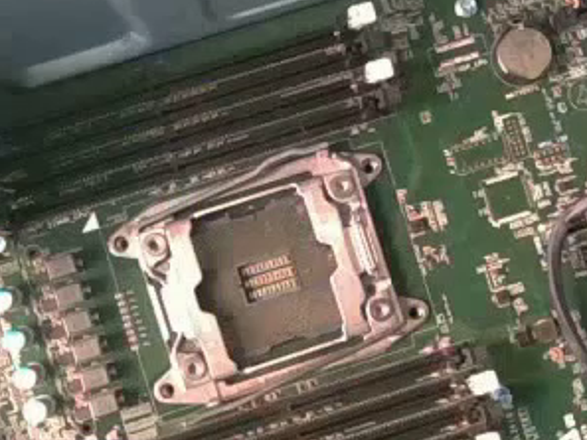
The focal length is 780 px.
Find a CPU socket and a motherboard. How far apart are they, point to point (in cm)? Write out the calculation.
CPU socket: pixel (265, 263), depth: about 28.7 cm
Motherboard: pixel (172, 320), depth: about 28.5 cm
Offset in the image plane: about 4.0 cm
Depth offset = 28.7 - 28.5 = 0.2 cm
Distance = sqrt(offset in the image plane^2 + depth offset^2) = sqrt(4.0^2 + 0.2^2) = 4.0 cm
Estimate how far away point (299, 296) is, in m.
0.285
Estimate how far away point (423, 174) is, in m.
0.287
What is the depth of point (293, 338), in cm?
28.5
